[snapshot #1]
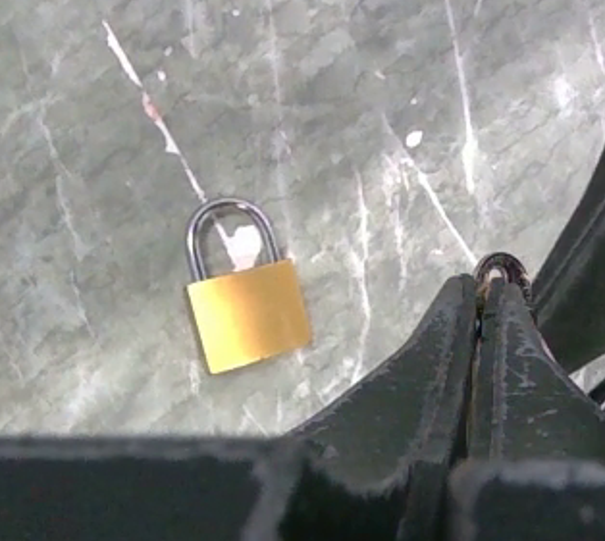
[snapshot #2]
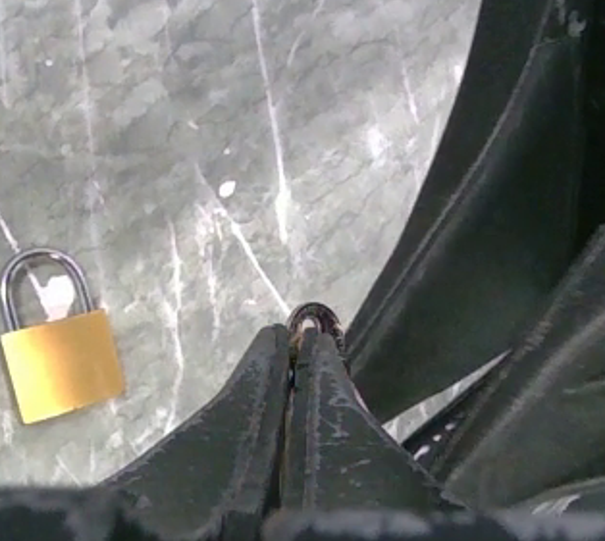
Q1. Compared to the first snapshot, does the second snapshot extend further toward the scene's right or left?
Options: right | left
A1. right

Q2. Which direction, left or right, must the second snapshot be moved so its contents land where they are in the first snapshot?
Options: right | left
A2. right

